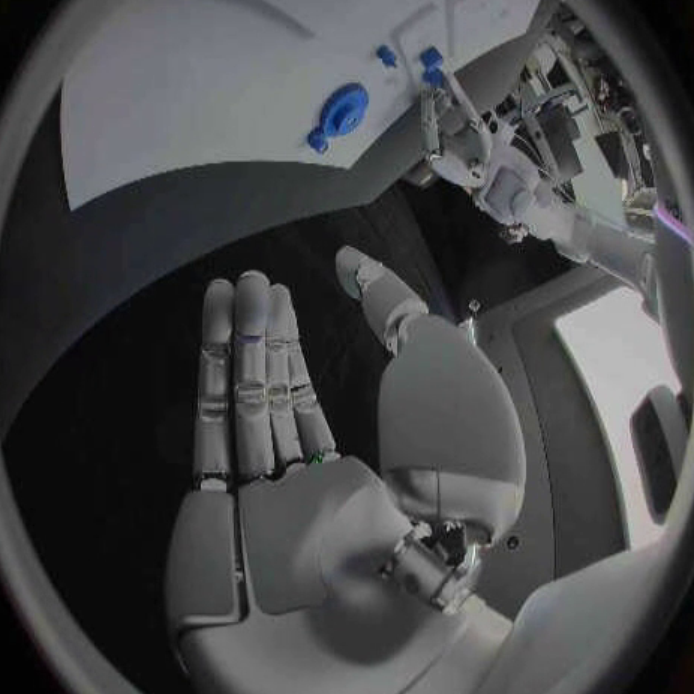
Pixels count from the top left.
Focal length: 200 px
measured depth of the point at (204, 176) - 12.9 cm
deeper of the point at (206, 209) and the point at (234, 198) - the point at (234, 198)
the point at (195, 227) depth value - 17.1 cm
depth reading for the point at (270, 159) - 17.7 cm
